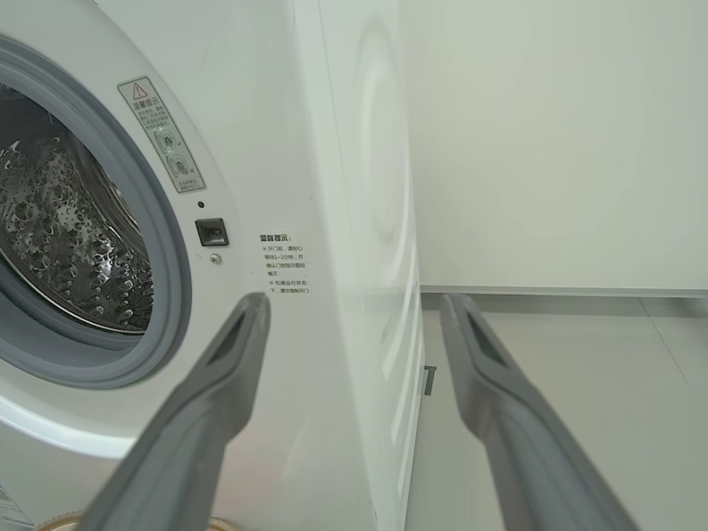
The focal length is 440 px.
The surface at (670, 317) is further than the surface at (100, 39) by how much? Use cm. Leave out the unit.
57.6
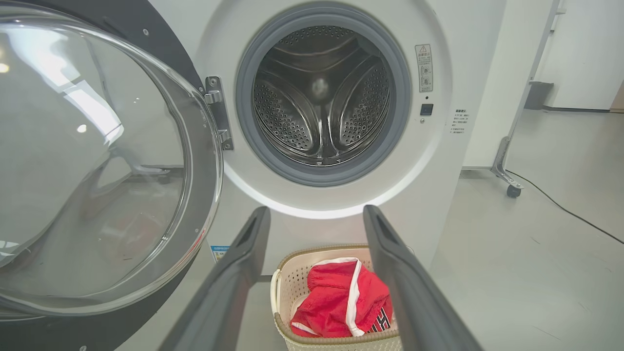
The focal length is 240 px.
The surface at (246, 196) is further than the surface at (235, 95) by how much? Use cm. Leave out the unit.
7.3
